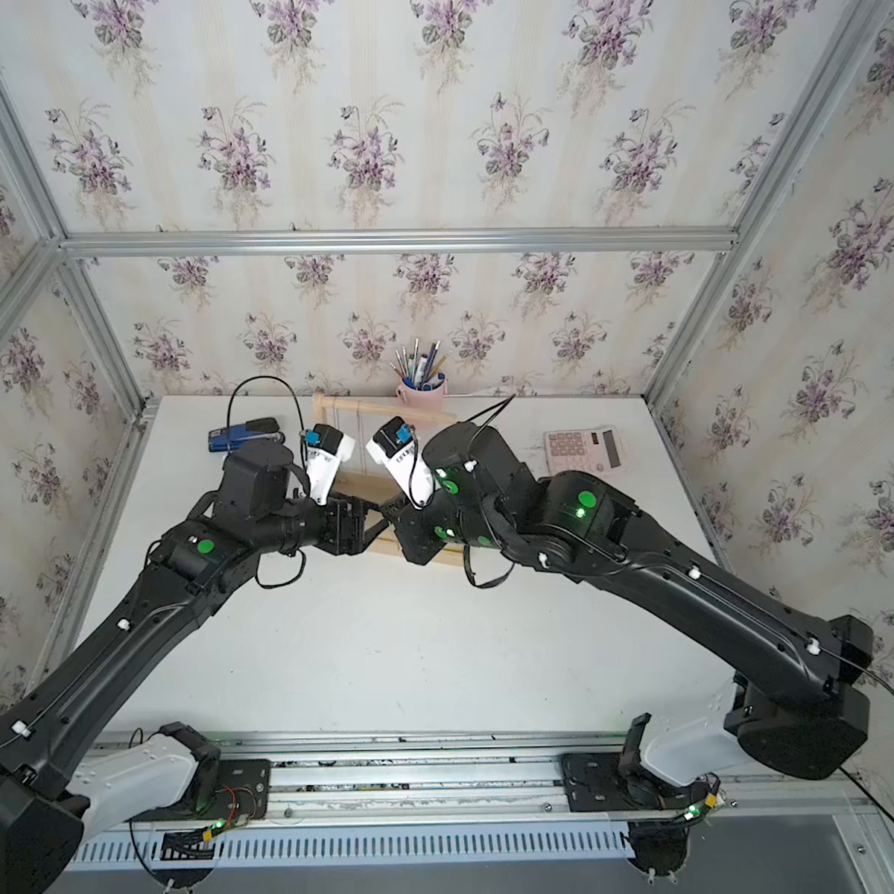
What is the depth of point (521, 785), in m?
0.764
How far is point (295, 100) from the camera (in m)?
0.826
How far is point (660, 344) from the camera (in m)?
1.176
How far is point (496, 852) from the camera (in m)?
0.711
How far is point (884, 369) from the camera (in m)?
0.732
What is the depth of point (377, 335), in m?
1.157
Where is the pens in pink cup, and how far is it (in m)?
(420, 371), 1.137 m
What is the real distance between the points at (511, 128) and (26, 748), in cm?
98.0
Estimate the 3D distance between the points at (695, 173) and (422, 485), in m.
0.790
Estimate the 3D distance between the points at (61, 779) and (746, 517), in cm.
108.8
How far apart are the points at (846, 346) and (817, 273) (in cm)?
12.7
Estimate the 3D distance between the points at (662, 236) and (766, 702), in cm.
80.8
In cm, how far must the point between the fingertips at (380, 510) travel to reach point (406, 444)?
13.7
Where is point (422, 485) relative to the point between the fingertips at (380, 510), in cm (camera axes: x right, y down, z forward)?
4.1, -3.9, -13.0
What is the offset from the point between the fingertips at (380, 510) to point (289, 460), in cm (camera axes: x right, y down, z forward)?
-9.4, -6.2, -9.8
